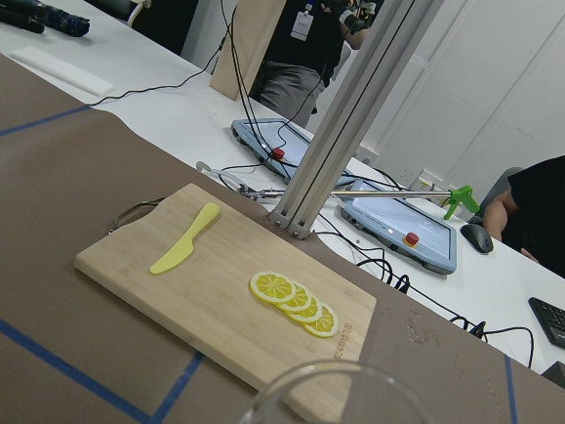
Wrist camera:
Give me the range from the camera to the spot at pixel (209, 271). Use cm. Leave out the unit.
55.6
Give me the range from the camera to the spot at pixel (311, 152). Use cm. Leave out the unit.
64.3
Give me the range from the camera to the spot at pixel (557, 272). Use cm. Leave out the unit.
151.1
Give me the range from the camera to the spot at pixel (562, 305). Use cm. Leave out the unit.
117.3
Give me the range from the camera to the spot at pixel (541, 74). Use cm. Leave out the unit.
219.0
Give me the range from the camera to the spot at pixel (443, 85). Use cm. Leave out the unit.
234.9
